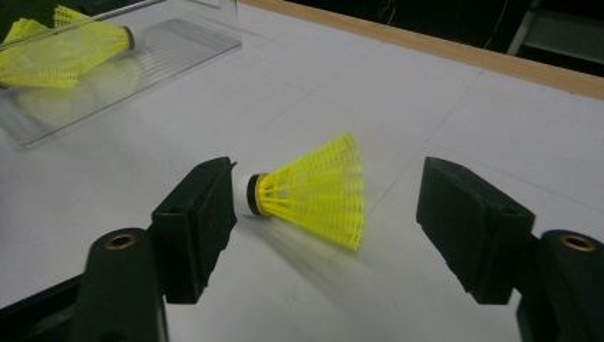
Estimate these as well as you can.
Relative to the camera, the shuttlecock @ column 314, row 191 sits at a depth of 16.2 centimeters.
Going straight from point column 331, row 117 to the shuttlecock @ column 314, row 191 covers 12.7 centimeters.
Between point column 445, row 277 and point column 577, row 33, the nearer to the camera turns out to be point column 445, row 277.
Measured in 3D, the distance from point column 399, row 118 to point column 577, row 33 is 137.2 centimeters.
